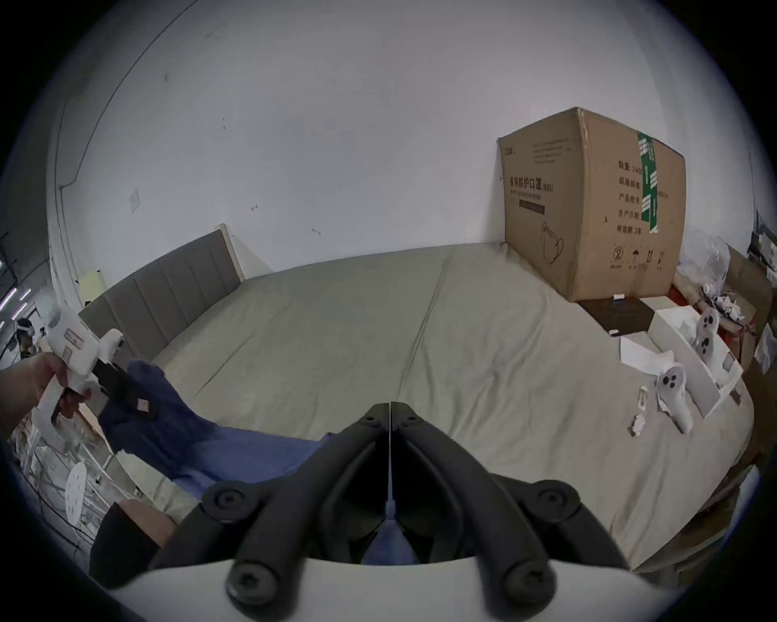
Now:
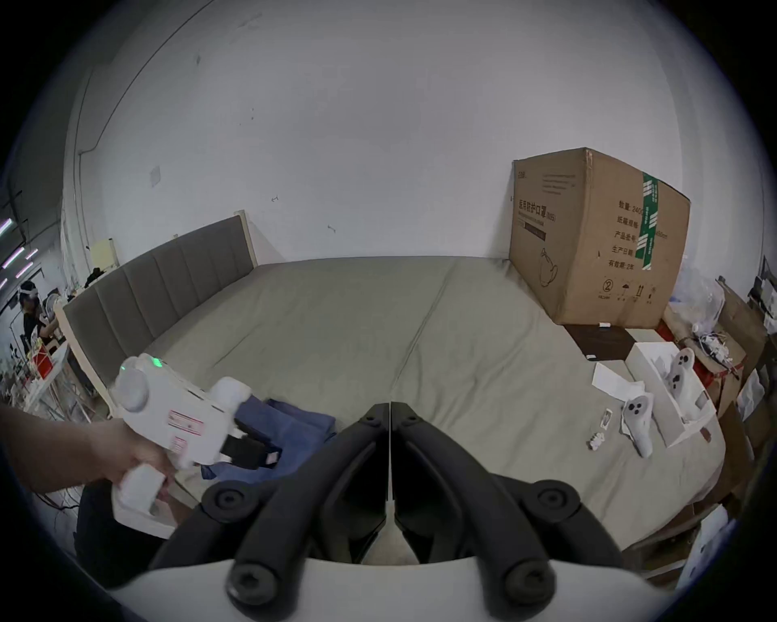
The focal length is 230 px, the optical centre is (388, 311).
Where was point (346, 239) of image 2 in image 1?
[332, 241]
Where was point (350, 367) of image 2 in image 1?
[348, 377]
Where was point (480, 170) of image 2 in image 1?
[465, 152]
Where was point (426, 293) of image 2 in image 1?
[424, 286]
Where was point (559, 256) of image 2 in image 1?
[563, 228]
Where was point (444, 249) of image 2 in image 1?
[437, 239]
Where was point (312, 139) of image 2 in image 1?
[287, 142]
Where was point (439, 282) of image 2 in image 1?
[436, 272]
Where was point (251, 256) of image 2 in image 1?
[236, 271]
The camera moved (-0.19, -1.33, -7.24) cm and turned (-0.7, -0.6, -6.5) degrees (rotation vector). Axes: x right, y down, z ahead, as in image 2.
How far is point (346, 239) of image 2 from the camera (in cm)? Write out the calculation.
Match in image 1: (332, 241)
Lens distortion: small
Corrected for the turn = (332, 241) rotated by (0.7, 0.6, 6.5) degrees = (343, 232)
Disparity in y = 232 - 239 = -7 px, too small to triangulate
Depth by eye ≈ 118.0 cm
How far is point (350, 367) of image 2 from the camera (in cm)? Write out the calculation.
Match in image 1: (348, 377)
Lens distortion: small
Corrected for the turn = (348, 377) rotated by (0.7, 0.6, 6.5) degrees = (344, 369)
Disparity in x = 344 - 350 = -6 px, too small to triangulate
Depth by eye ≈ 49.0 cm
